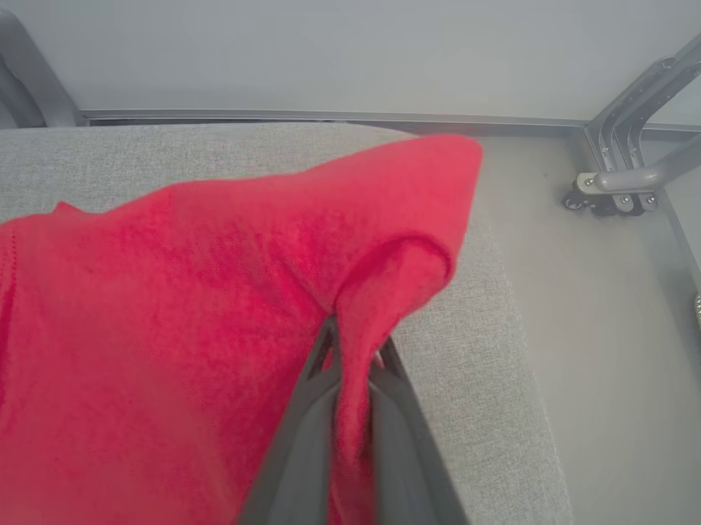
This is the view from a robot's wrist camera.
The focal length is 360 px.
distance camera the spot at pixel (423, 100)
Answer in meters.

0.546 meters

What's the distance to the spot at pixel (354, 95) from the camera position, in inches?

20.8 inches

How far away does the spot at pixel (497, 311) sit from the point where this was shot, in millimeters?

209 millimeters

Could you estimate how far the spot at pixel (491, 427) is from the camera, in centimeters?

18.2 centimeters

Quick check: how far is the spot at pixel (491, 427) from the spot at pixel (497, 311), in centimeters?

6.5 centimeters

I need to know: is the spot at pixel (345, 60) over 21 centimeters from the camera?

yes

